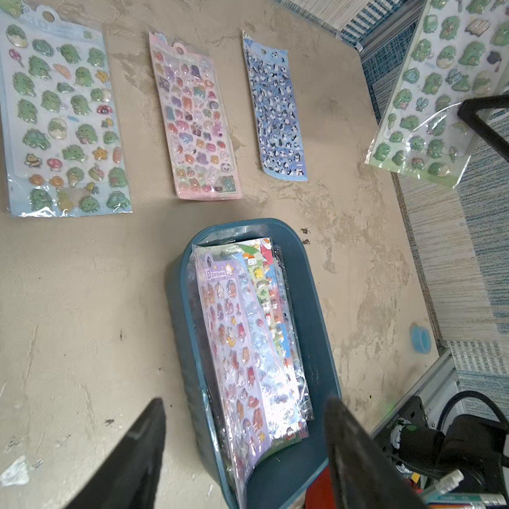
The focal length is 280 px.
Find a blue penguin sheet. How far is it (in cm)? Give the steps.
Position in the image: (267, 60)
Endpoints: (265, 46), (286, 179)
Apparent size = sqrt((286 - 265)^2 + (179 - 46)^2) = 135 px
True size: about 21.5 cm
Depth = focal length * true size / apparent size = 280 * 21.5 / 135 = 44.6 cm
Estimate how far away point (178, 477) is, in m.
0.263
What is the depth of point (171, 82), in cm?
34.2
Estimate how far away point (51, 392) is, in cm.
22.2
